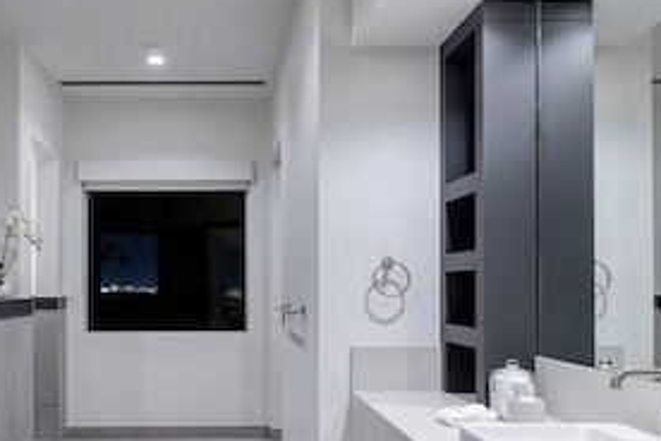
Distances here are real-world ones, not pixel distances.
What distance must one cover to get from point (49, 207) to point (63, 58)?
1.19 m

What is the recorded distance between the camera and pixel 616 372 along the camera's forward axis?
5.54 ft

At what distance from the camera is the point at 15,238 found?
3.77m

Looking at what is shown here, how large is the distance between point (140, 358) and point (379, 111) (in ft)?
10.5

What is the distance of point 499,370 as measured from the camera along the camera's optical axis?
2.27 meters

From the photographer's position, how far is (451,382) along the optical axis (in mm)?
2752

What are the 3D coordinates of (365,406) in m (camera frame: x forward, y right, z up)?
(2.43, 0.12, -0.71)

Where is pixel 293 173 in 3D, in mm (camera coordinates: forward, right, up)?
(3634, -238, 247)

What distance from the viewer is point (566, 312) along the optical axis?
2297 millimetres

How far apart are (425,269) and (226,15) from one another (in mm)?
1954

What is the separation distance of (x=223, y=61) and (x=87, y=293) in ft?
7.09

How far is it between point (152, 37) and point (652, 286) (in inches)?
124

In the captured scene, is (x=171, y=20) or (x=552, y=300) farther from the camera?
(x=171, y=20)

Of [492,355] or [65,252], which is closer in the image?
[492,355]

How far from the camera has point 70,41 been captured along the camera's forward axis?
396cm

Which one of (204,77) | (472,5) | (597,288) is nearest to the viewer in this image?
(597,288)

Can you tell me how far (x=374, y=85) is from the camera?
112 inches

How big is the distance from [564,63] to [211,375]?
12.1ft

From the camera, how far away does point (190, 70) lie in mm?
4617

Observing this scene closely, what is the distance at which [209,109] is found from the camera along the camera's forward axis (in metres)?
5.25

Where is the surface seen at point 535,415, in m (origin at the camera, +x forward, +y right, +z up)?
(1.91, 0.56, -0.57)

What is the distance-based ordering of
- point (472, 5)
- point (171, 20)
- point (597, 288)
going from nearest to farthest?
point (597, 288) → point (472, 5) → point (171, 20)

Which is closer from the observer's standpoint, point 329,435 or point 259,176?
point 329,435
